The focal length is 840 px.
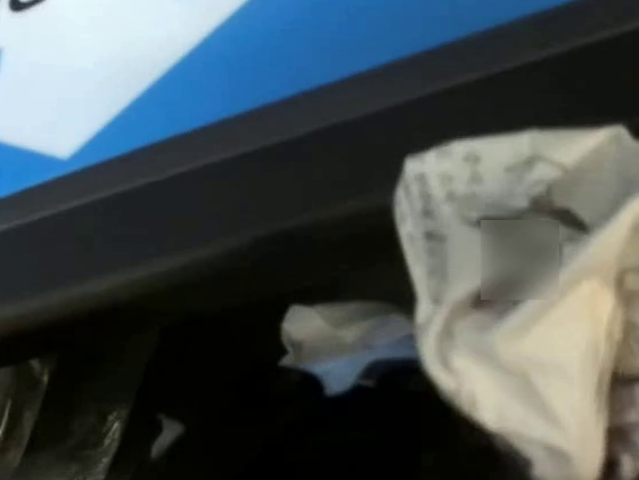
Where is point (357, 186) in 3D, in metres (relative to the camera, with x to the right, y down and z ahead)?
(0.006, -0.008, 0.123)

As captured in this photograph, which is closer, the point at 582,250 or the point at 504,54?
the point at 582,250

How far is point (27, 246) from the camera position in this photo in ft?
0.49

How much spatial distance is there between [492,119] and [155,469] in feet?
0.21

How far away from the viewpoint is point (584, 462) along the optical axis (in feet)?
0.33

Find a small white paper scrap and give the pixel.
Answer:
(338, 334)

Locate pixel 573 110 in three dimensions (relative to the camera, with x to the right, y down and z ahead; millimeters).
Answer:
(35, -18, 112)

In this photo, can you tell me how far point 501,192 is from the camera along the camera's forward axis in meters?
0.11

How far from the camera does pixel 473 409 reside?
10.2cm

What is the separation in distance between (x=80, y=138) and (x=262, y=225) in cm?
4.6

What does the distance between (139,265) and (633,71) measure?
81 mm

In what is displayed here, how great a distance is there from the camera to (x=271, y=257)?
13.2cm

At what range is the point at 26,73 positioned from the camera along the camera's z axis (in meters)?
0.17

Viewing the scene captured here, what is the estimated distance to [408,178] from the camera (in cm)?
11.3

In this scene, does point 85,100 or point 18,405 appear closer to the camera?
point 85,100

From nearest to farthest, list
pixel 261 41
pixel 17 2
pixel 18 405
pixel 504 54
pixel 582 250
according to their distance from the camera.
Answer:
pixel 582 250 → pixel 504 54 → pixel 261 41 → pixel 17 2 → pixel 18 405

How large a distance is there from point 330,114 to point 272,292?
0.03 metres

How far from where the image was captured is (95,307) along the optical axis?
0.14 m
